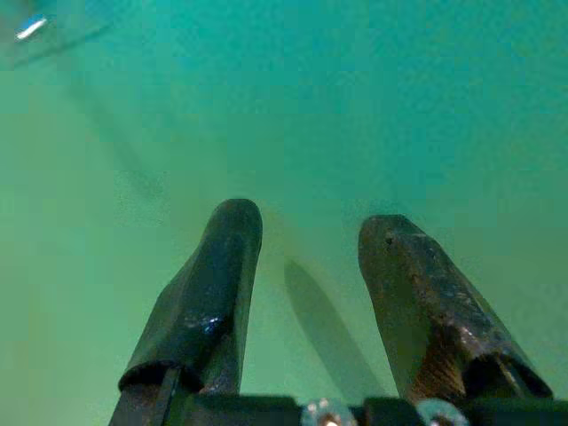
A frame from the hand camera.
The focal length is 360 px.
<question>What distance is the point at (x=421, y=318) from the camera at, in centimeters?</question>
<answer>Approximately 6.6 cm</answer>
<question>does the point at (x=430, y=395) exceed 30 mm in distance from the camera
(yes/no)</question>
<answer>Yes</answer>
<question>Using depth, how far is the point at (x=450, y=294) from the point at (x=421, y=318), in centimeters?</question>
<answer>Approximately 0.7 cm</answer>
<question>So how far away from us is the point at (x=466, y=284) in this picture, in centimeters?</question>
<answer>Approximately 6.7 cm</answer>
